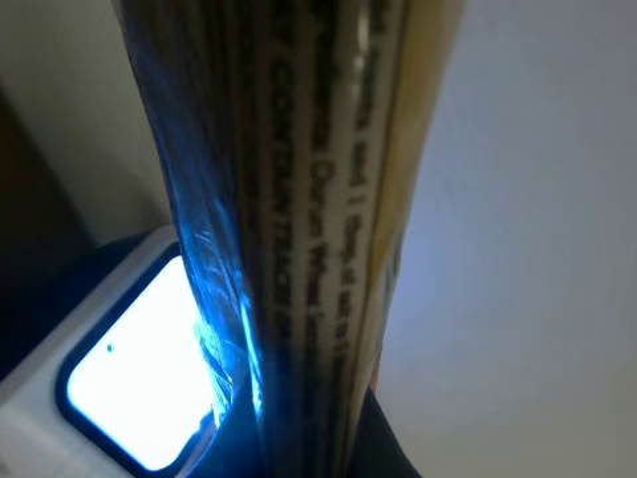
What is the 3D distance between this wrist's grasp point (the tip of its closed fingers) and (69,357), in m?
0.096

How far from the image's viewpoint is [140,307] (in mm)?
172

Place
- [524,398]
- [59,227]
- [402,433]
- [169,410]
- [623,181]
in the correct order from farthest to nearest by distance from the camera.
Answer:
[402,433], [524,398], [59,227], [623,181], [169,410]

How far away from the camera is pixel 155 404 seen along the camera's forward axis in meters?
0.174

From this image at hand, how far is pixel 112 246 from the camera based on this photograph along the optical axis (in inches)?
10.19

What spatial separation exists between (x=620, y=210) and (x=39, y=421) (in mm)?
259

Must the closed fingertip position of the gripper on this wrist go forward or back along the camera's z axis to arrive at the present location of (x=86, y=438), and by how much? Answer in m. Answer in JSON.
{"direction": "forward", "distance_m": 0.052}

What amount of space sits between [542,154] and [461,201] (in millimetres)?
42

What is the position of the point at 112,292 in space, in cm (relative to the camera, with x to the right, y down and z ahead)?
(-7.9, 2.0, 16.1)

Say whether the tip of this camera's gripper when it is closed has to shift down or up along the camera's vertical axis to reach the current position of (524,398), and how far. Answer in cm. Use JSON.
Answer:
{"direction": "down", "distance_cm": 6.3}

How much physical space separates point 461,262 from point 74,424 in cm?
19.3

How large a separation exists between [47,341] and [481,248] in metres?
0.202

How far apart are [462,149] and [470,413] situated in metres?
0.170

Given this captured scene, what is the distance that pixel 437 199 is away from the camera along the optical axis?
0.738ft

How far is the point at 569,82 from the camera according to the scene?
0.193m

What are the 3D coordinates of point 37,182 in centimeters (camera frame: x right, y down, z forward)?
(-15.5, -3.1, 23.1)

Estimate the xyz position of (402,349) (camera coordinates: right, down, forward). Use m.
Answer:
(0.052, 0.068, 0.267)

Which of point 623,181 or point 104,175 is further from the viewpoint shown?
point 104,175

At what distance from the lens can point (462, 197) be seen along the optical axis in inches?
8.74

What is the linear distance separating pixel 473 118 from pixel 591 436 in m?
0.212

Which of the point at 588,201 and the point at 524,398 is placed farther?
the point at 524,398

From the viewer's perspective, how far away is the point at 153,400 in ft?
0.568

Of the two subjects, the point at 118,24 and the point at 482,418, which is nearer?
the point at 118,24

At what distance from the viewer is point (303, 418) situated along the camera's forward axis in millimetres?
61

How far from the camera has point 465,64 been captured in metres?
0.196

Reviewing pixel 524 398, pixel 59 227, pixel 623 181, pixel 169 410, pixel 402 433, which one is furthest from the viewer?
pixel 402 433

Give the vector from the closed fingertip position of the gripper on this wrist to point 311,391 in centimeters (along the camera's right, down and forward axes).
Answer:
(0.2, -1.3, -3.5)
